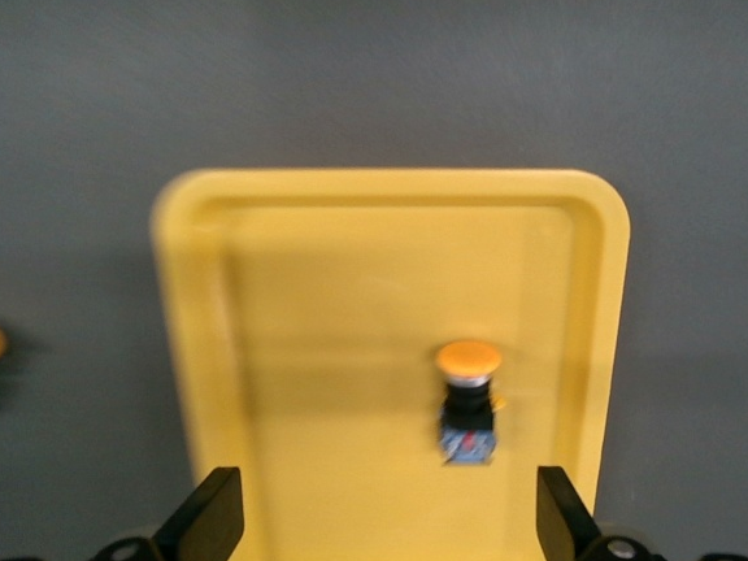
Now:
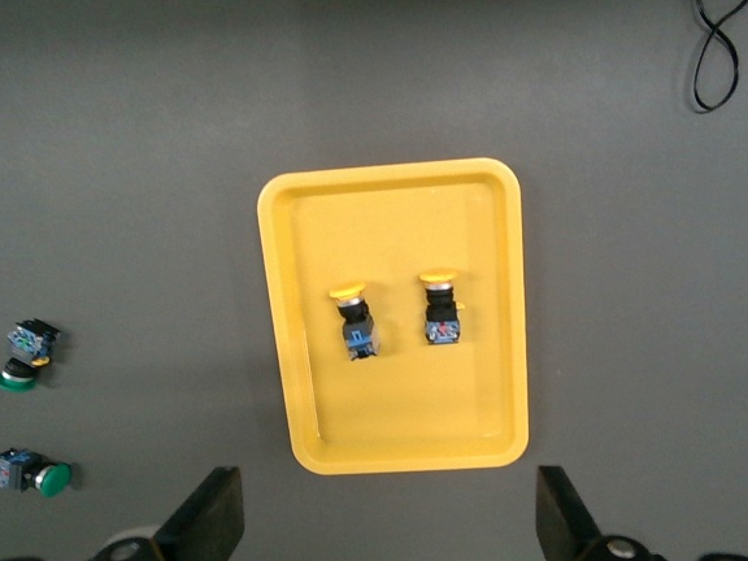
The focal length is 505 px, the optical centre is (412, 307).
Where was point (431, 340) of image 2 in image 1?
[448, 458]
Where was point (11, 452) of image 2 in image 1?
out of view
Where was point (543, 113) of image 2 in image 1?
[680, 92]
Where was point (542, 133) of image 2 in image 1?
[672, 127]
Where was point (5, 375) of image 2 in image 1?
out of view
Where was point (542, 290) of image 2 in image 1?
[628, 382]
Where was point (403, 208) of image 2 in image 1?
[417, 238]
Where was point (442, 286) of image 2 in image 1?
[474, 381]
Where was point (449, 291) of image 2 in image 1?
[485, 387]
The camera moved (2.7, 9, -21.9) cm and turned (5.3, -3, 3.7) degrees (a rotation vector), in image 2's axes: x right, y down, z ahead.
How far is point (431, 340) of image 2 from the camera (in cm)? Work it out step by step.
In image 1: (448, 458)
Lens distortion: small
With the camera's turn undone = (448, 458) rotated by (-5.3, 3, -3.7) degrees = (488, 508)
Parallax in y = 508 - 340 = 168 px
Pixels from centre = 508 - 307 = 201 px
Depth = (focal length · move down - pixels from centre · move ahead) / parallax = (505 · 9 - 201 · (-21.9)) / 168 = (4545 - (-4401.9)) / 168 = 8946.9 / 168 = 53.3 cm
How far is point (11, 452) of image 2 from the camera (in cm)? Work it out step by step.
In image 1: out of view, so can't triangulate
Estimated depth ≈ 61.2 cm
